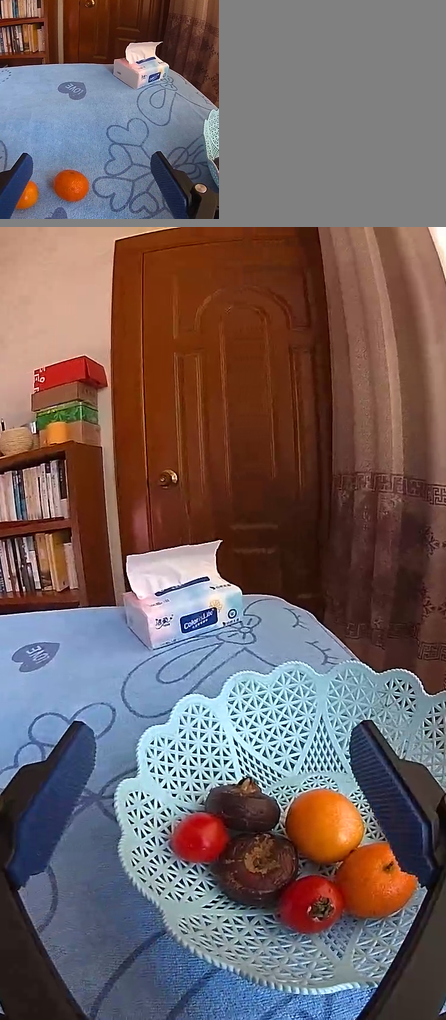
What's the depth to the tissue pack at (141,74)?
37.6 centimetres

How far does pixel (10,151) lie from the point of view of this shot?
20.8 centimetres

Give me the range from the camera to pixel (175,107).
34.6 centimetres

